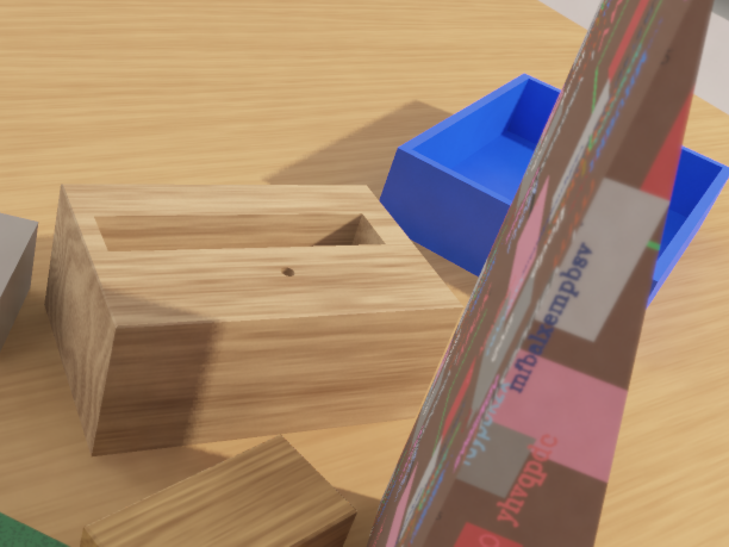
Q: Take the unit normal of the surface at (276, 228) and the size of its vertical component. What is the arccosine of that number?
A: 90 degrees
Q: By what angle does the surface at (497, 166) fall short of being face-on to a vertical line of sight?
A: 0 degrees
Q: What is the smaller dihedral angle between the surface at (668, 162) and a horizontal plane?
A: 90 degrees
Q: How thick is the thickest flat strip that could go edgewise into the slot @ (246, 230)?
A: 0.018 m
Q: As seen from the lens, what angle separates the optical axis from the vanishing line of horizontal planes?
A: 32 degrees
